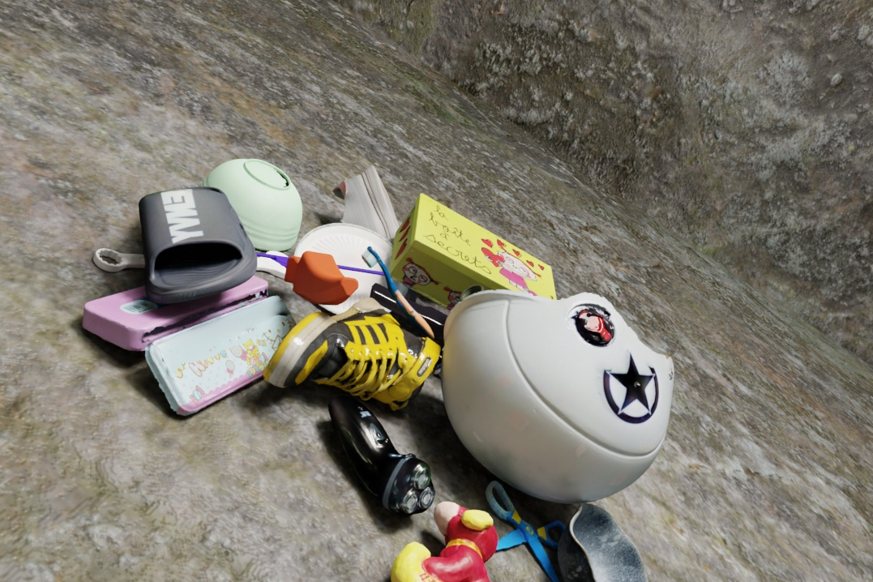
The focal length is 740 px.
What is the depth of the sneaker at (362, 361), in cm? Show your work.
Edge pixels: (284, 336), (435, 367)
True size across the line of sight: about 16.3 cm
Size in pixels = sqrt((435 - 284)^2 + (367 - 336)^2) = 154 px
Distance from the camera = focal length * true size / size in pixels = 740 * 16.3 / 154 = 78.3 cm
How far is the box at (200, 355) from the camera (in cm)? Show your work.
Edge pixels: (85, 329), (289, 312)
True size across the line of sight: about 20.4 cm
Size in pixels = sqrt((289 - 85)^2 + (329 - 312)^2) = 205 px
Distance from the camera = focal length * true size / size in pixels = 740 * 20.4 / 205 = 73.6 cm
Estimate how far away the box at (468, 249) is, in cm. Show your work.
Edge pixels: (409, 213), (556, 297)
True size across the line of sight: about 22.7 cm
Size in pixels = sqrt((556 - 409)^2 + (297 - 213)^2) = 169 px
Distance from the camera = focal length * true size / size in pixels = 740 * 22.7 / 169 = 99.4 cm
